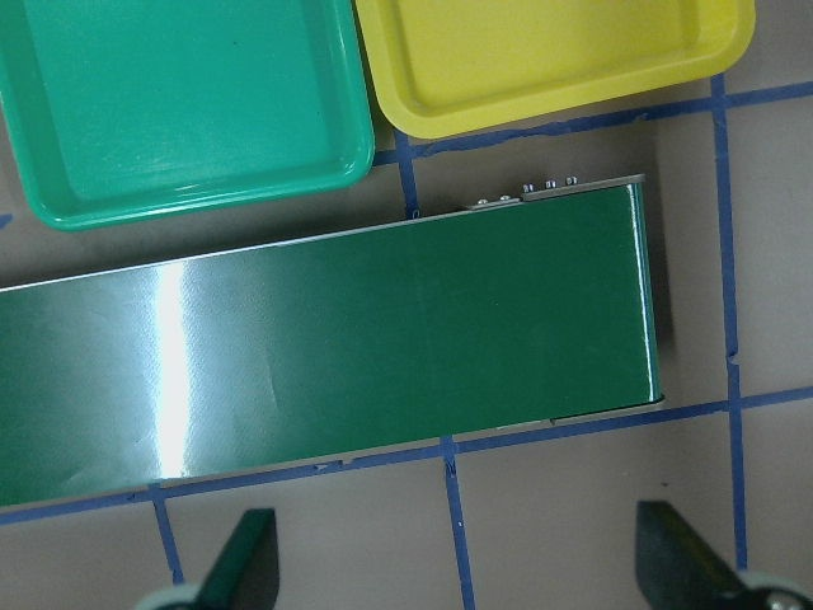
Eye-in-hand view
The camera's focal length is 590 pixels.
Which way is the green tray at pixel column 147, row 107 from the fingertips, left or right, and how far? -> From here, 20.3 cm left.
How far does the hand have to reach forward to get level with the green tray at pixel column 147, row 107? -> Still 28.9 cm.
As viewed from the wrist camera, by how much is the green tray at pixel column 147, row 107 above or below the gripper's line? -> Looks like 17.1 cm up.
